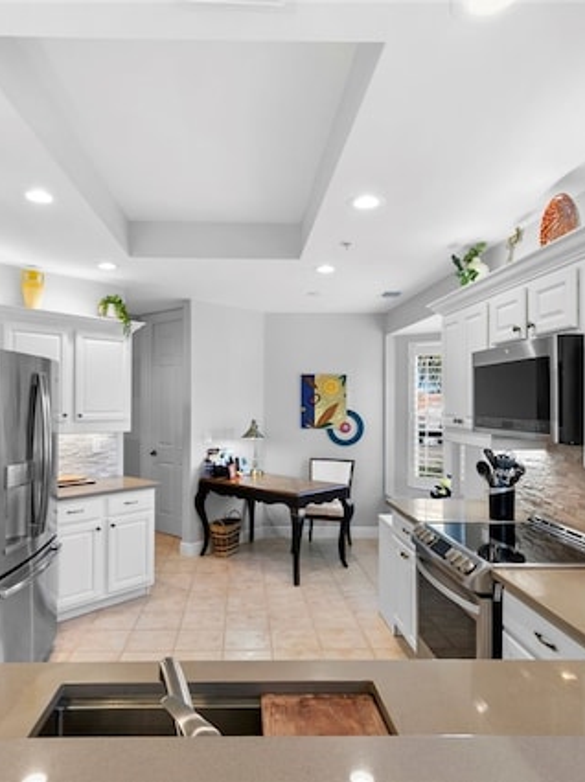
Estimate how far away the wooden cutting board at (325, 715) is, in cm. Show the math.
Edges: (260, 715), (382, 715)
Physical span ≈ 24.5 cm
Span in the image = 382 - 260 = 122 px
Focal length ≈ 530 px
Distance = focal length * physical span / span in the image = 530 * 24.5 / 122 = 106.4 cm
